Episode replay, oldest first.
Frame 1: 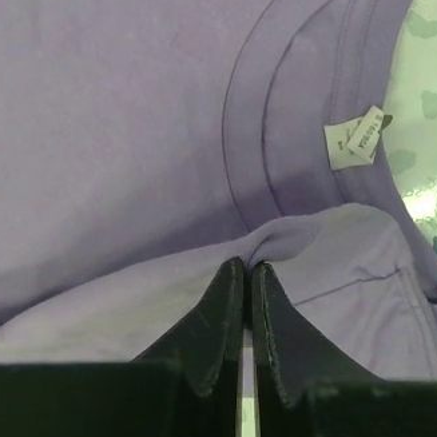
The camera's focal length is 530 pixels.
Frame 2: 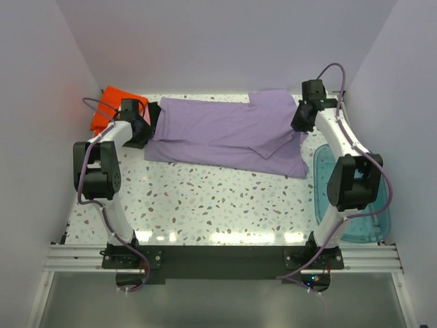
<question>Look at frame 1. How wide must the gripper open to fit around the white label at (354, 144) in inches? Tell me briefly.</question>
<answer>The white label at (354, 144) measures 1.0 inches across.</answer>
